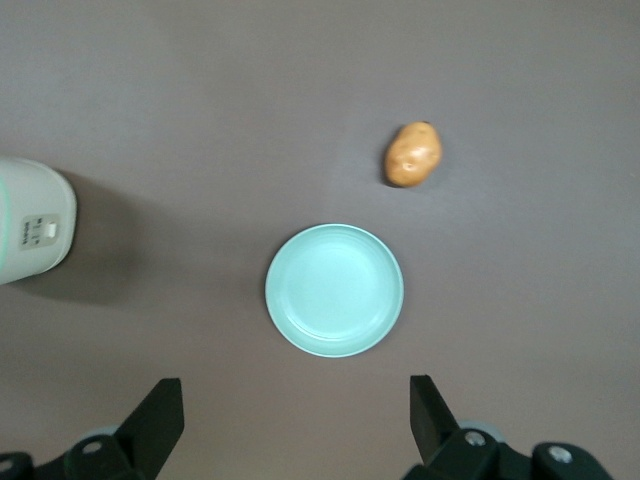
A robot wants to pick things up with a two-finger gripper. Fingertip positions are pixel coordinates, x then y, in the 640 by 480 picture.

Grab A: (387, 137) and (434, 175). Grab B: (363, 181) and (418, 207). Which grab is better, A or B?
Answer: A

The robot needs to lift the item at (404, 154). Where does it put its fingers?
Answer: [[386, 138], [436, 173]]

